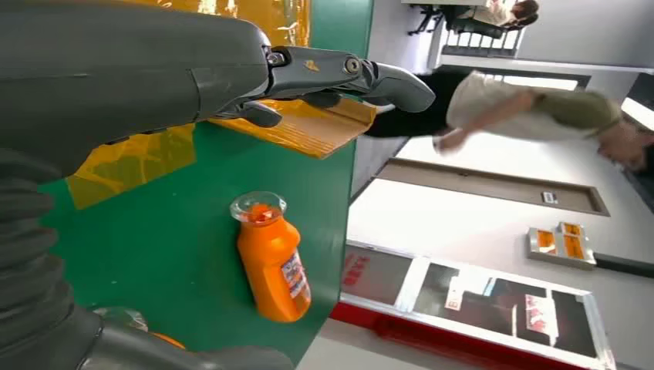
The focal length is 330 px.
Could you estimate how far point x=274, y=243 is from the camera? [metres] ~0.527 metres.
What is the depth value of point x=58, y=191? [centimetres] ~27.7 centimetres.
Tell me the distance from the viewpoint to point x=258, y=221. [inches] ~19.6 inches.
